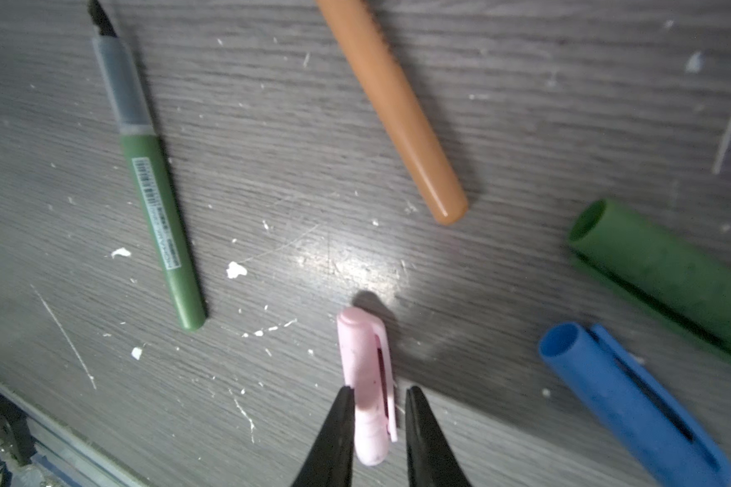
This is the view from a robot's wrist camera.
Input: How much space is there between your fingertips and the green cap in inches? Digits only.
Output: 3.5
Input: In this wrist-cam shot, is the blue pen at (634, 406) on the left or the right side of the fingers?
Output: right
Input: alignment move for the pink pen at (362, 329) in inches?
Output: left: 0.2, then up: 0.7
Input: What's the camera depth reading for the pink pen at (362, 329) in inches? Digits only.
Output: 3.8
